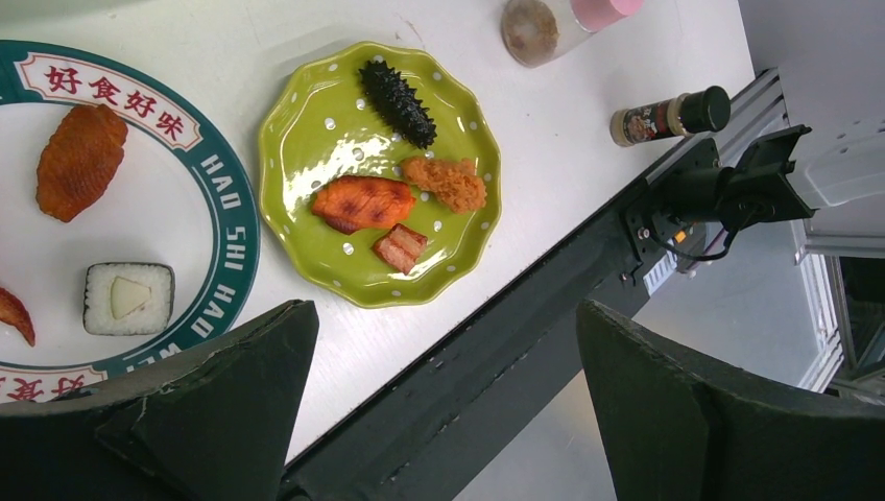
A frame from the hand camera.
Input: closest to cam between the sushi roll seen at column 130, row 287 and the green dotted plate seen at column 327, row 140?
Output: the sushi roll
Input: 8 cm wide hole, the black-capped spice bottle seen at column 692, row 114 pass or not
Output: yep
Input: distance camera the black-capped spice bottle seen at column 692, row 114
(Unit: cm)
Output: 41.1 cm
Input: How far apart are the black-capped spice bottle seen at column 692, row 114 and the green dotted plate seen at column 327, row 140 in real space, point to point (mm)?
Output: 325 mm
